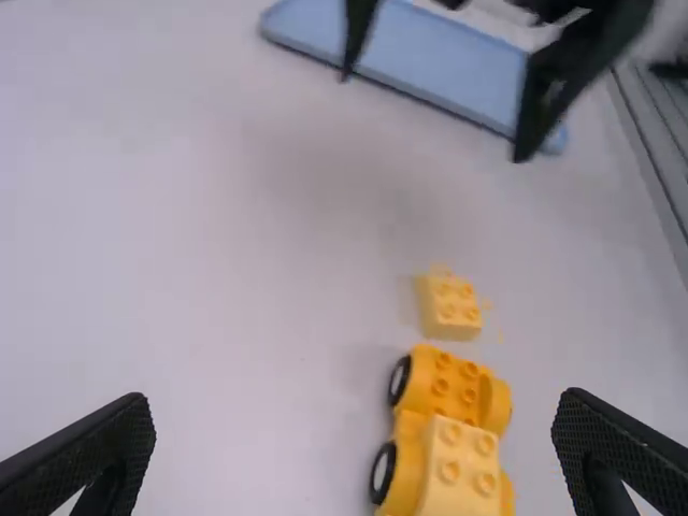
### Guess how far the yellow block seen at (x=449, y=312) is from the lens. (Unit: mm)
~254 mm

### How far to the left or right of where the gripper is pointing is the yellow block seen at (x=449, y=312), in mm?
58 mm to the right

